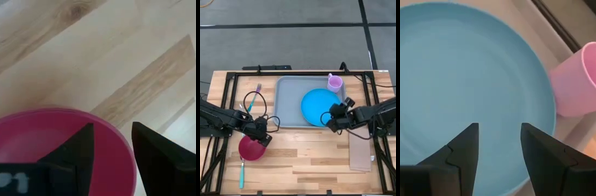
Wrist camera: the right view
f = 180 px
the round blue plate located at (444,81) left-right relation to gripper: left
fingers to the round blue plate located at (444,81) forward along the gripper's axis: 0.13 m
